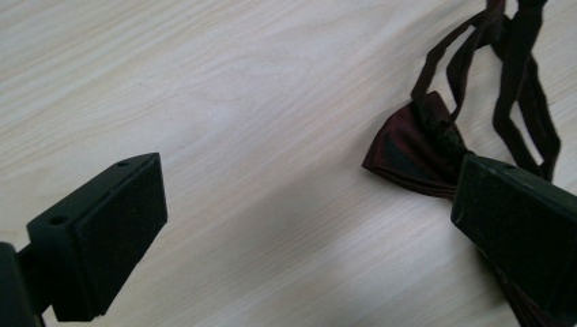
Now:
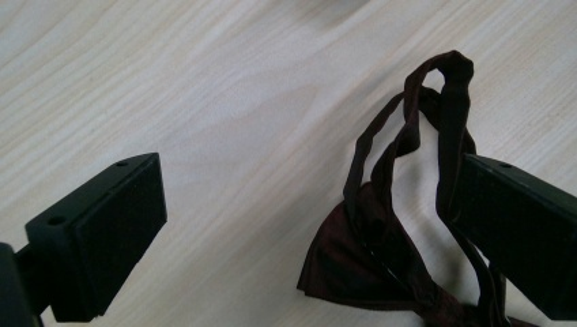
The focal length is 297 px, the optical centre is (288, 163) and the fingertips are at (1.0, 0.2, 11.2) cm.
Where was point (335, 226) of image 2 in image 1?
[402, 118]
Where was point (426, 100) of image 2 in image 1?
[496, 27]
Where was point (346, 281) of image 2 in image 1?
[406, 166]
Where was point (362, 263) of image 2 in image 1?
[422, 156]
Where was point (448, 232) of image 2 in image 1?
[503, 145]
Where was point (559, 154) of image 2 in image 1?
out of view
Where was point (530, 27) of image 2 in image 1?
out of view
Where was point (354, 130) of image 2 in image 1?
[423, 48]
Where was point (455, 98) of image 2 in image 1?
[527, 22]
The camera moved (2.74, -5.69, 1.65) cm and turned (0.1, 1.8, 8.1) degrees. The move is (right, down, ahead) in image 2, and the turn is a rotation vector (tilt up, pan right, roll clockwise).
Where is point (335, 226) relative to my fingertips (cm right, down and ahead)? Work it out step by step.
Match in image 1: (402, 118)
Lens distortion: small
Without the rotation = (402, 118) rotated by (-0.1, -1.8, -8.1) degrees = (384, 104)
Disparity in y = 104 - 226 = -122 px
Pixels from centre = 104 - 163 = -59 px
Depth = (focal length * move down - pixels from centre * move ahead) / disparity = (297 * (-5.69) - (-59) * 1.65) / (-122) = (-1689.93 - (-97.35)) / (-122) = -1592.58 / (-122) = 13.1 cm
Right of the camera = (x - centre x) * depth / focal length = (335 - 288) * 13.1 / 297 = 2.1 cm
Down from the camera = (y - centre y) * depth / focal length = (226 - 163) * 13.1 / 297 = 2.8 cm
Offset = (right, down, depth) - fingertips = (2.1, 2.8, 13.1) - (1.0, 0.2, 11.2) = (1.1, 2.6, 1.9) cm
Would the fingertips close on that exact spot? no
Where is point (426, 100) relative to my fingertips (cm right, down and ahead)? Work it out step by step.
Match in image 1: (496, 27)
Lens distortion: small
Without the rotation = (496, 27) rotated by (-0.1, -1.8, -8.1) degrees = (462, 4)
Disparity in y = 4 - 100 = -96 px
Pixels from centre = 4 - 163 = -159 px
Depth = (focal length * move down - pixels from centre * move ahead) / disparity = (297 * (-5.69) - (-159) * 1.65) / (-96) = (-1689.93 - (-262.35)) / (-96) = -1427.58 / (-96) = 14.9 cm
Right of the camera = (x - centre x) * depth / focal length = (426 - 288) * 14.9 / 297 = 6.9 cm
Down from the camera = (y - centre y) * depth / focal length = (100 - 163) * 14.9 / 297 = -3.2 cm
Offset = (right, down, depth) - fingertips = (6.9, -3.2, 14.9) - (1.0, 0.2, 11.2) = (5.9, -3.4, 3.7) cm
Would the fingertips close on that exact spot? no
